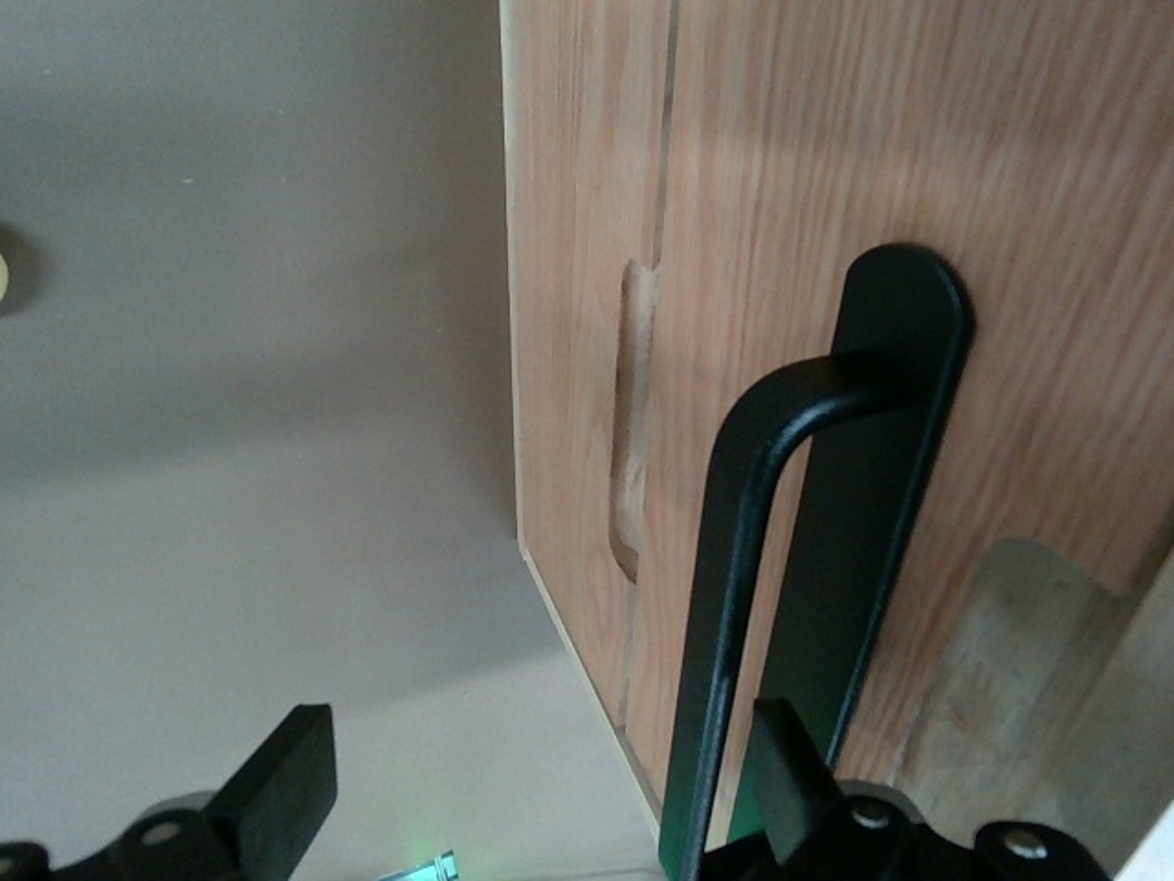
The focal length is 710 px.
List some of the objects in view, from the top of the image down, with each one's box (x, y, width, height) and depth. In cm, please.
wooden cabinet: [503, 0, 671, 863]; 18.6 cm
black door handle: [660, 244, 314, 637]; 12.5 cm

